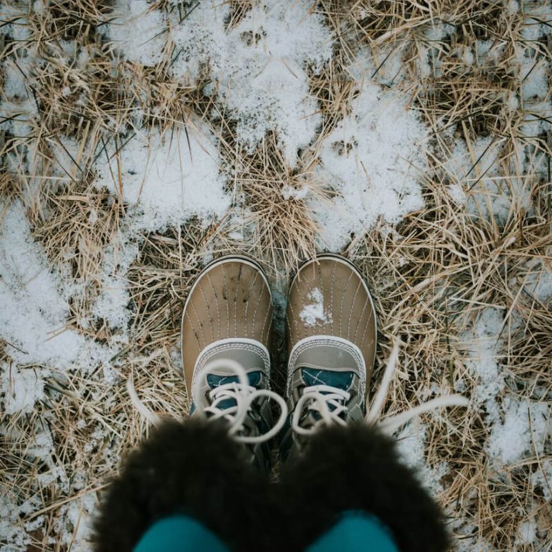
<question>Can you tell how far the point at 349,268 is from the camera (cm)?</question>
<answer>It's 72.2 centimeters away.</answer>
